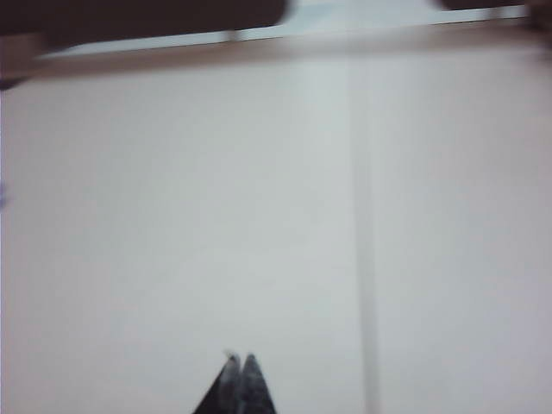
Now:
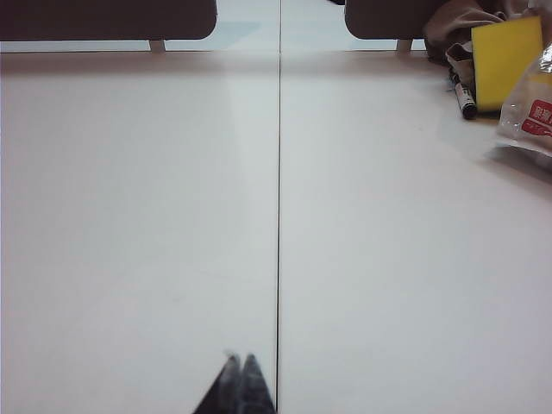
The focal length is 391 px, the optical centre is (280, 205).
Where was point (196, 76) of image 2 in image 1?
[268, 63]
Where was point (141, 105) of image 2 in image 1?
[217, 97]
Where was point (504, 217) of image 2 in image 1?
out of view
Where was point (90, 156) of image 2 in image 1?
[174, 149]
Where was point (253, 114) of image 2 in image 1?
[331, 99]
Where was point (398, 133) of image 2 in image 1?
[498, 110]
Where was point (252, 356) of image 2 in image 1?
moved
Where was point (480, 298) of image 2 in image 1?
out of view
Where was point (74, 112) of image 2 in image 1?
[155, 107]
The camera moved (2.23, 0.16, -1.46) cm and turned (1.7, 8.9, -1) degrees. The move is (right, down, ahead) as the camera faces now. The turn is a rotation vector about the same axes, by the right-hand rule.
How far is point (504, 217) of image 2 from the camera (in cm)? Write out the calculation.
Match in image 1: out of view, so can't triangulate
Estimated depth ≈ 31.3 cm
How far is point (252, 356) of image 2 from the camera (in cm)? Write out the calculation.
Match in image 1: it moved, so can't triangulate
Estimated depth ≈ 21.9 cm
